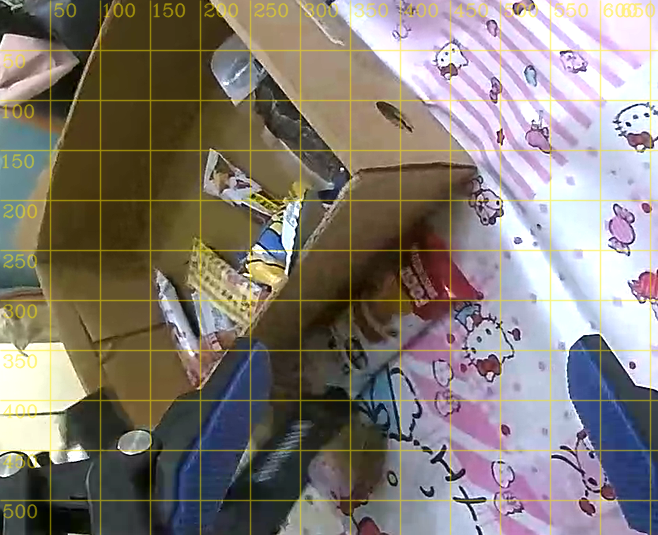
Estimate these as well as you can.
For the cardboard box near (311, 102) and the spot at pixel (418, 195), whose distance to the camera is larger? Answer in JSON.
{"estimate": "spot at pixel (418, 195)"}
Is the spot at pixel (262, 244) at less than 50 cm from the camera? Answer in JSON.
{"estimate": true}
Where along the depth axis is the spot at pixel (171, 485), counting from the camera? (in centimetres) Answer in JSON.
{"estimate_cm": 7.4}
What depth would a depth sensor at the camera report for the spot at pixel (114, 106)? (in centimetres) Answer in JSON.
{"estimate_cm": 27.6}
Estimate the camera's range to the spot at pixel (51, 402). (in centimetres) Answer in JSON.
{"estimate_cm": 233.2}
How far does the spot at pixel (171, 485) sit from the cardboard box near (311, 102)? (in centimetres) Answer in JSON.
{"estimate_cm": 11.8}
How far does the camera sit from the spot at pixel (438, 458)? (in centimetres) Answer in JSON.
{"estimate_cm": 21.7}
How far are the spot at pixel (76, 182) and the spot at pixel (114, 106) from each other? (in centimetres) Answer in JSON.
{"estimate_cm": 6.8}
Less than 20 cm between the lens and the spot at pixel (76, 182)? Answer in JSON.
{"estimate": false}
